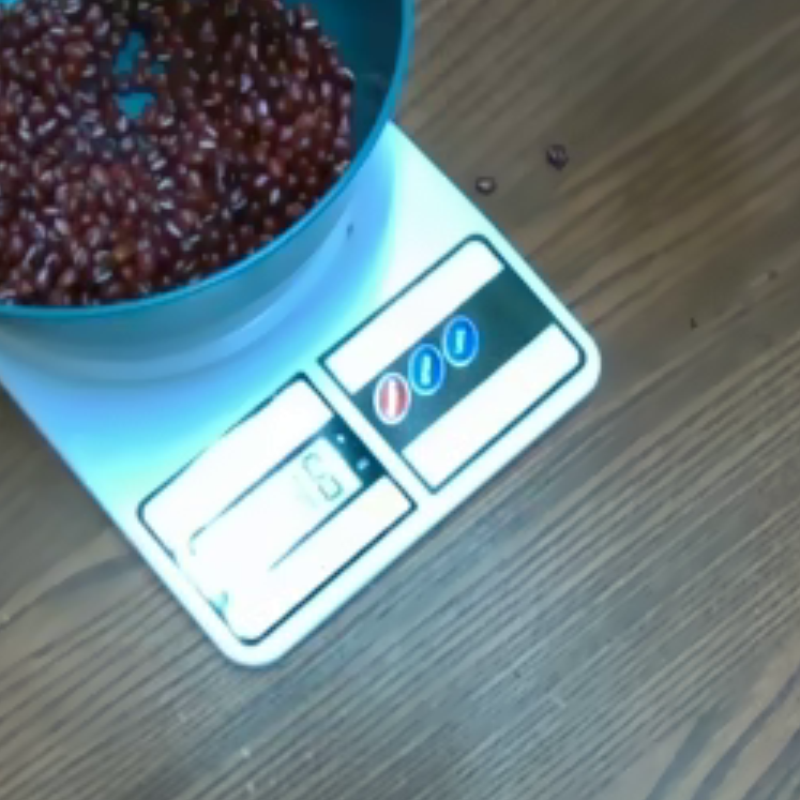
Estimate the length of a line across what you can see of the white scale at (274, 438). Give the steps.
Actual span ≈ 15.2 cm
Opposite edges: (97, 496), (462, 197)
Span in the image = √((462 − 97)² + (496 − 197)²) = 472 px
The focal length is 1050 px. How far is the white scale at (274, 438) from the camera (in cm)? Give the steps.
Depth = focal length × actual span ÷ span in the image = 1050 × 15.2 ÷ 472 = 33.8 cm
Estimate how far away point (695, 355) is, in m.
0.35
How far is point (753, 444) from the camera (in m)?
0.34
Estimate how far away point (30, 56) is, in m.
0.32
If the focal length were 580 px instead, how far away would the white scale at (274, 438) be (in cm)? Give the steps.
Depth = focal length × actual span ÷ span in the image = 580 × 15.2 ÷ 472 = 18.7 cm
